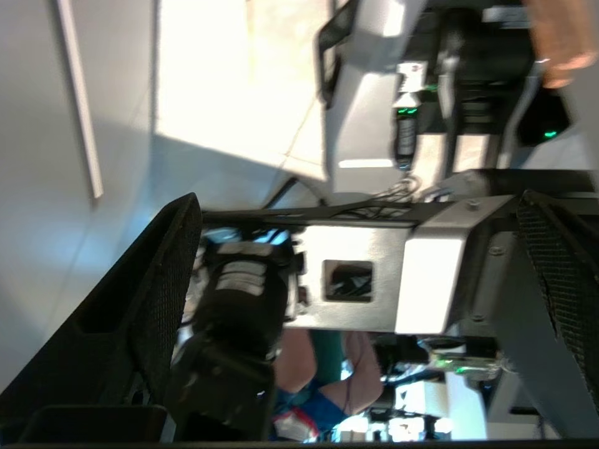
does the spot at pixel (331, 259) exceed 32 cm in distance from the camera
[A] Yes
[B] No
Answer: [A] Yes
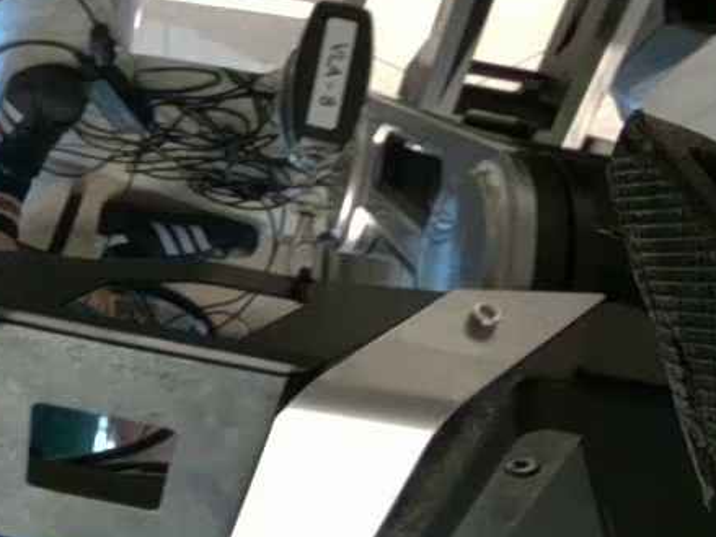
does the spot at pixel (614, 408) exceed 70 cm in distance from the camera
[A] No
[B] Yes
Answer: [A] No
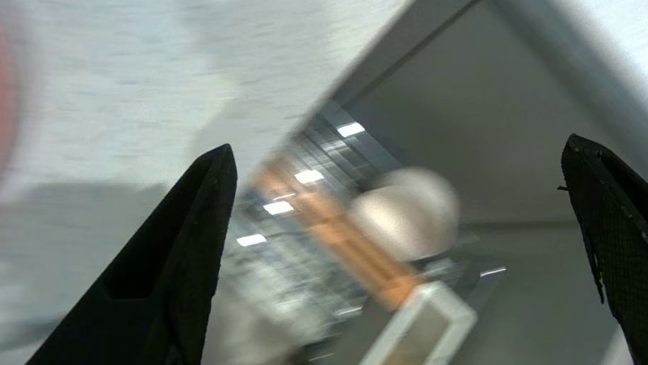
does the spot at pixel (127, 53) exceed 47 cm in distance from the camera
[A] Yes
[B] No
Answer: [B] No
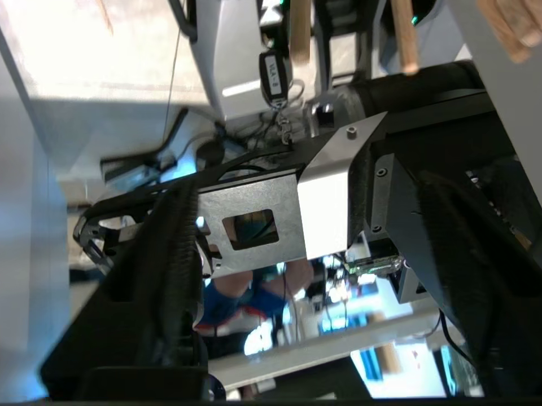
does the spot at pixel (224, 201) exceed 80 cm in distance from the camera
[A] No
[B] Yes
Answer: [A] No
